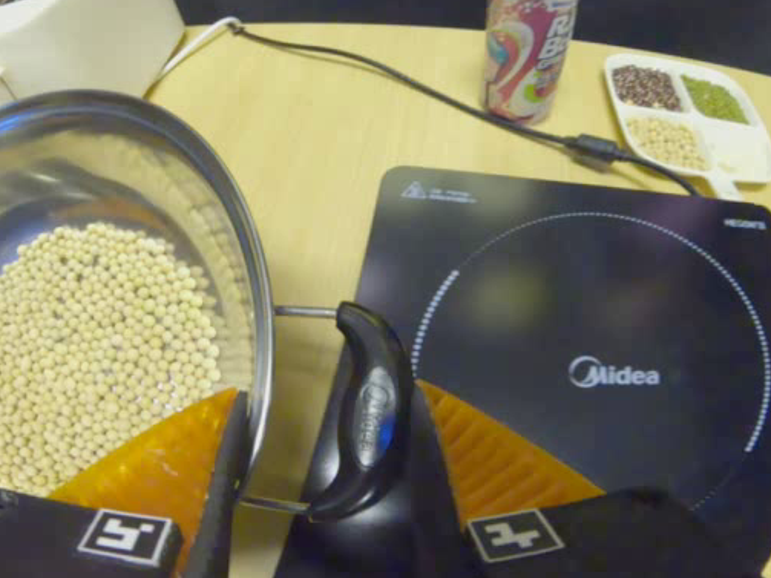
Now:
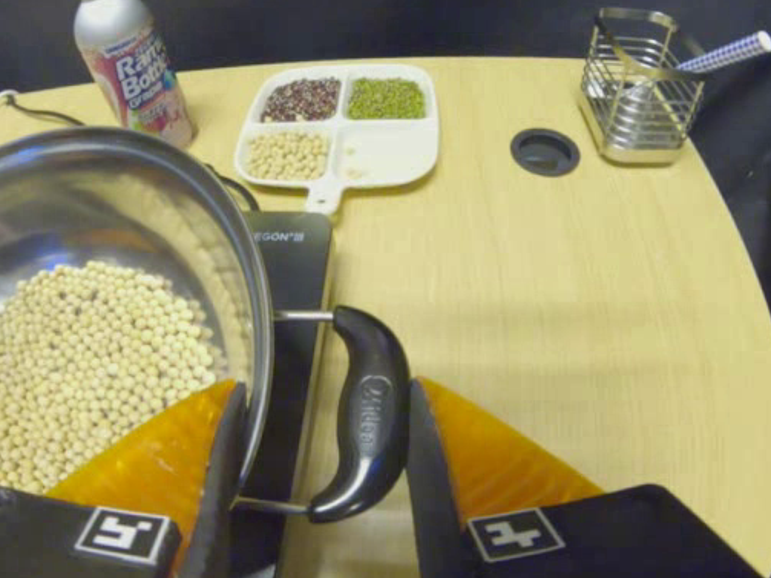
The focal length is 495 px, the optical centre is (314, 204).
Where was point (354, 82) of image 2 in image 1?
[680, 78]
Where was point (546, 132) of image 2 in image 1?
out of view
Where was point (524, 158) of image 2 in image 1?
out of view
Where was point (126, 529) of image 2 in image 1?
on the gripper
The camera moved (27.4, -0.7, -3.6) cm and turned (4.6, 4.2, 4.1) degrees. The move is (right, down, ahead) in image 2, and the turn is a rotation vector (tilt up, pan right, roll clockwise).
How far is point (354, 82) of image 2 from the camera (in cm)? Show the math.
In image 1: (680, 78)
Lens distortion: too large to triangulate
Depth ≈ 42.2 cm
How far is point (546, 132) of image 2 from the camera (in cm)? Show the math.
In image 1: out of view, so can't triangulate
Depth ≈ 33.9 cm
